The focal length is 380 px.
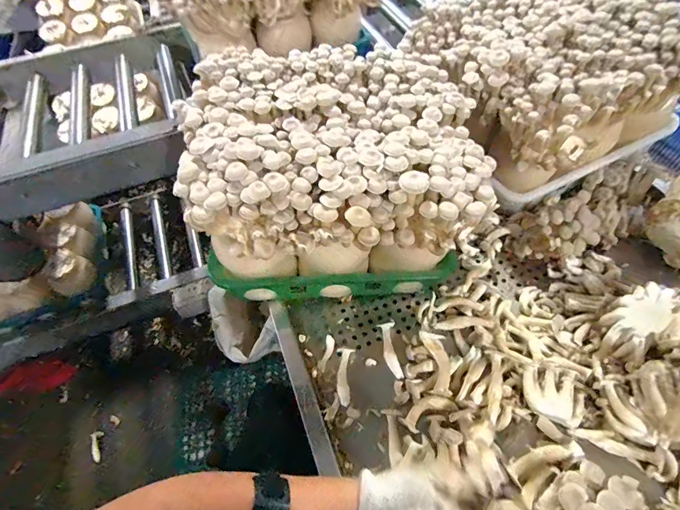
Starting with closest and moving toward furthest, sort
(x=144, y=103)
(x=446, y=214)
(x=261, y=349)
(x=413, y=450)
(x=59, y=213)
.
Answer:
1. (x=446, y=214)
2. (x=413, y=450)
3. (x=261, y=349)
4. (x=59, y=213)
5. (x=144, y=103)

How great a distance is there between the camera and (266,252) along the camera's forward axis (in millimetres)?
518

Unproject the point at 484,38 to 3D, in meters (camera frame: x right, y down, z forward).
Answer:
(0.287, -0.431, 0.752)

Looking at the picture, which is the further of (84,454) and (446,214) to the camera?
(84,454)

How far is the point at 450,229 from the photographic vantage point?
1.775 ft

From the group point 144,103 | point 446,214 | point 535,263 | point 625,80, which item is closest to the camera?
point 446,214

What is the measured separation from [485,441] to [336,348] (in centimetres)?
28.4

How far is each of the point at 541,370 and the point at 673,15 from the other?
73.7 cm

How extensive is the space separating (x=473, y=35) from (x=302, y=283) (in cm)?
61.8

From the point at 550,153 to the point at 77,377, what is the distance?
72.86 inches

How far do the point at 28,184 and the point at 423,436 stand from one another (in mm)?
1042

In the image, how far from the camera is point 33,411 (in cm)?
151.2

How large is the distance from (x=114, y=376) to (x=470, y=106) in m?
1.709

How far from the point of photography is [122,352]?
1621 mm

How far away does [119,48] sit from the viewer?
1327 mm

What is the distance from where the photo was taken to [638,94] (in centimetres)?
67.3

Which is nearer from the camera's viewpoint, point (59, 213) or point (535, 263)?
point (535, 263)

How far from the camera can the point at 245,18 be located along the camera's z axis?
796 millimetres

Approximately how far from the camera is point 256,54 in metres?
0.741

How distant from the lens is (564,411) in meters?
0.554

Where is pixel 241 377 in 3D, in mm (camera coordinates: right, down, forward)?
(-347, 429, 1330)

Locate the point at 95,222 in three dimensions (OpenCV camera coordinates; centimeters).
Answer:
(-102.9, -13.7, 159.6)
